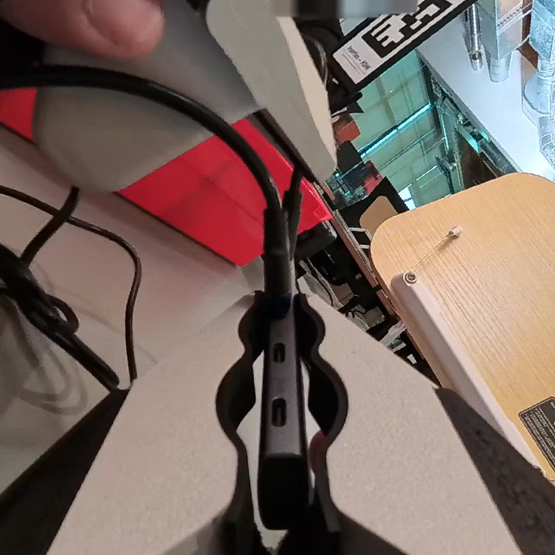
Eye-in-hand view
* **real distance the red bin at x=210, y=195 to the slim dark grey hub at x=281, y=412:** 30.0 cm
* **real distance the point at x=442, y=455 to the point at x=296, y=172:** 9.2 cm
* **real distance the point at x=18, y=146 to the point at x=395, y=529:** 27.9 cm
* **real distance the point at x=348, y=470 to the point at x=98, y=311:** 19.2 cm
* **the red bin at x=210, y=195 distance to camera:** 37.7 cm
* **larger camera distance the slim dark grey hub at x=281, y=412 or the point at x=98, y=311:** The point at x=98, y=311
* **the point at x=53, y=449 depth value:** 7.9 cm
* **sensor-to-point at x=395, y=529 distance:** 6.3 cm
